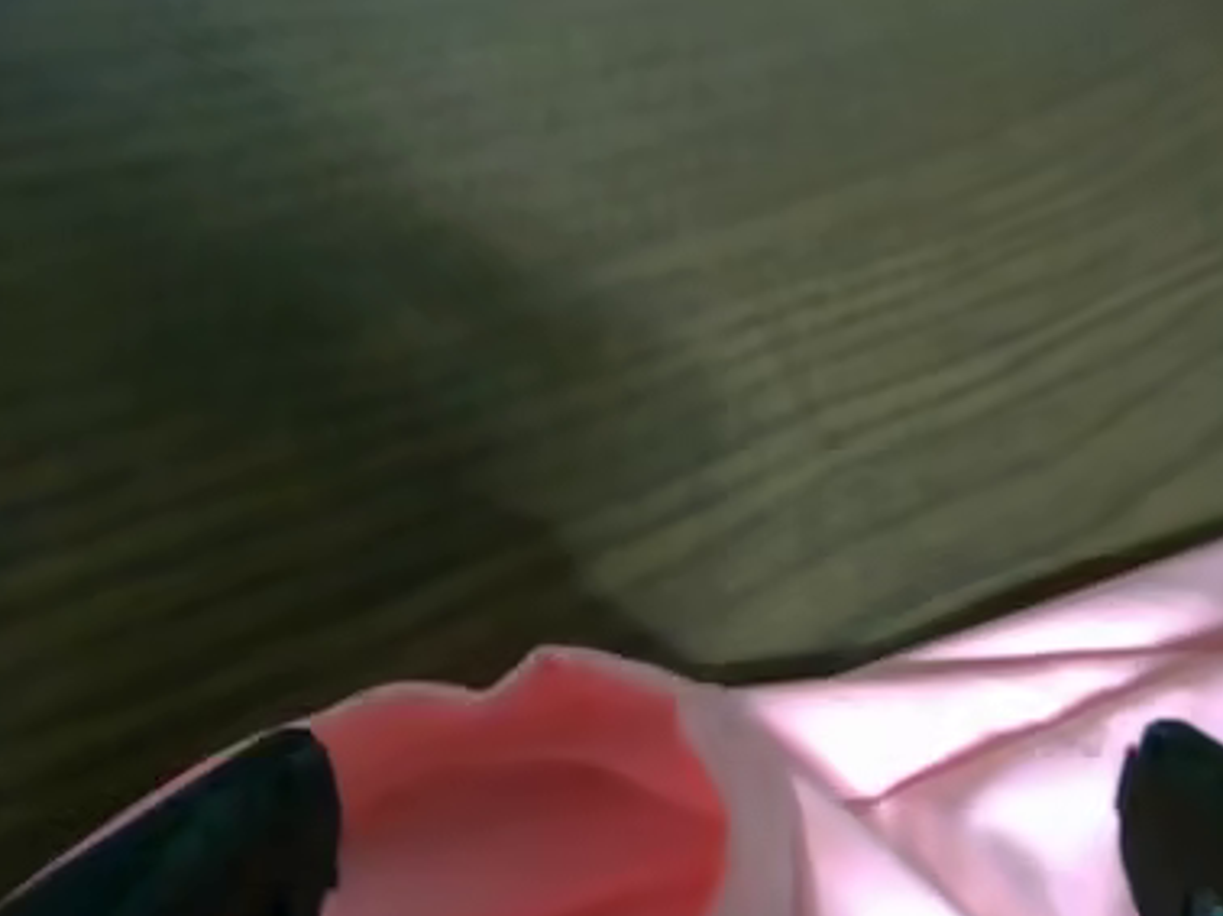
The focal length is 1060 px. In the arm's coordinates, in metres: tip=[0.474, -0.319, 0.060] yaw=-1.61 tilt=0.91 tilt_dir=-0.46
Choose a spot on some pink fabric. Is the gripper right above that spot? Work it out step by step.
Pink fabric: pixel (629, 830)
Where the gripper would land: (522, 782)
Offset right in the image ≈ 0.015 m
Offset up in the image ≈ -0.006 m
Image right, in the arm's axes = (cos(yaw), sin(yaw)) = (cos(-1.61), sin(-1.61)) = (-0.039, -0.999)
Image up, in the arm's axes = (-sin(yaw), cos(yaw)) = (0.999, -0.039)
Move = offset right × image right + offset up × image up = 0.015 × (-0.039, -0.999) + (-0.006) × (0.999, -0.039) = (-0.007, -0.015) m
Goal = tip + move = (0.474, -0.319) + (-0.007, -0.015) = (0.467, -0.334) m
Distance to move = √((-0.007)² + (-0.015)²) = 0.017 m
Lined up (within 0.02 m)? 0.017 < 0.02, so yes
